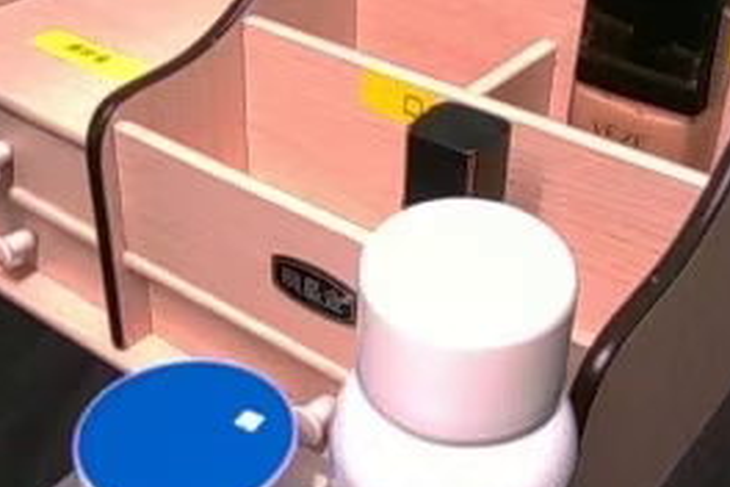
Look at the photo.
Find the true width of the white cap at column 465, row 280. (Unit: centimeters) 3 cm
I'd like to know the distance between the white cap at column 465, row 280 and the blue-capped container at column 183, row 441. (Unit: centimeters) 12 cm
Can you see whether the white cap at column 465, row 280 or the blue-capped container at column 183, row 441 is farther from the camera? the blue-capped container
